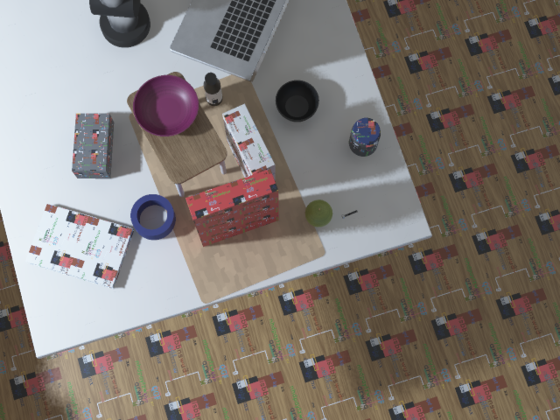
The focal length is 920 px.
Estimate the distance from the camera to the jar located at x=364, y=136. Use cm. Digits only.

231

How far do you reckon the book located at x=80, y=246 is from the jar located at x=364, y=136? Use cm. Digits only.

76

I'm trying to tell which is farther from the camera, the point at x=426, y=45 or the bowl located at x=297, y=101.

point at x=426, y=45

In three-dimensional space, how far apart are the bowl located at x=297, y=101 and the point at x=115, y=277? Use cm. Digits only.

66

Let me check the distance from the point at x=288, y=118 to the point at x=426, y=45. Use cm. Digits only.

127

